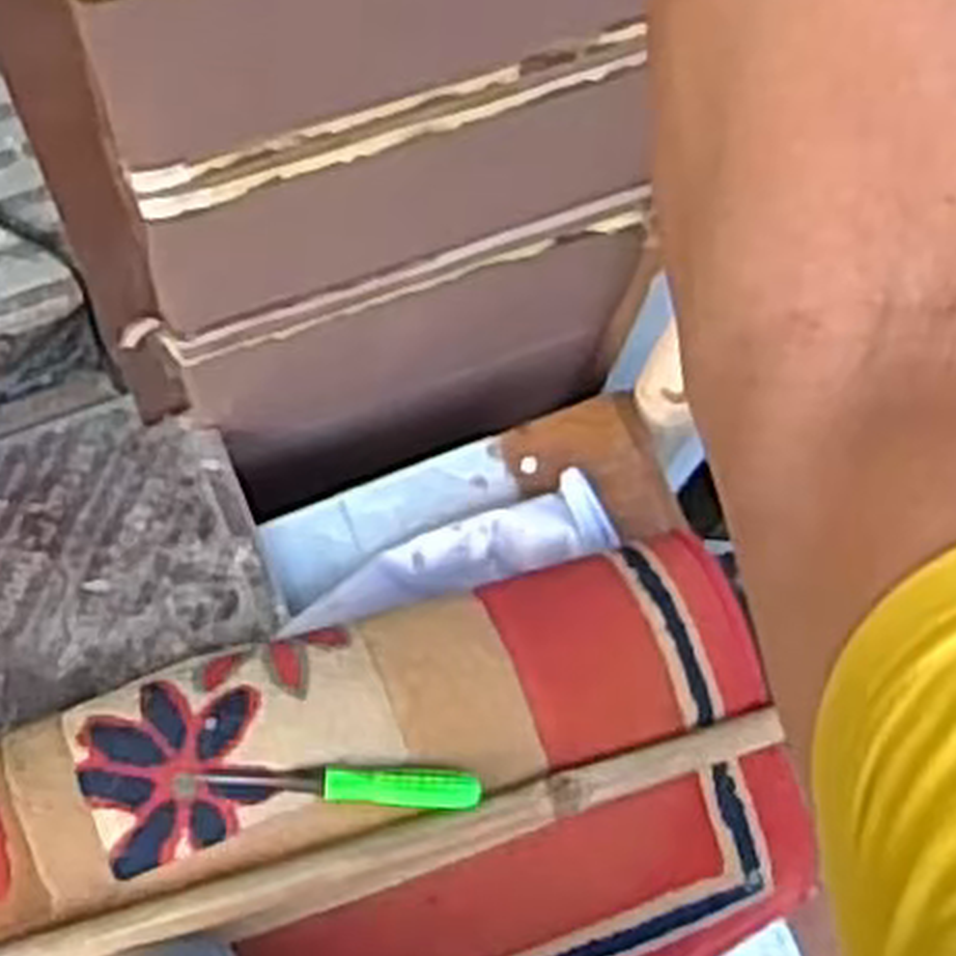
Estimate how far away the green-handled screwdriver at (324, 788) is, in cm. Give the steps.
Opposite edges: (200, 775), (484, 794)
True size parallel to the image plane ~ 17.8 cm
Size in pixels = sqrt((484 - 200)**2 + (794 - 775)**2) = 285 px
Focal length ~ 1480 px
Distance = focal length * true size / size in pixels = 1480 * 17.8 / 285 = 92.4 cm
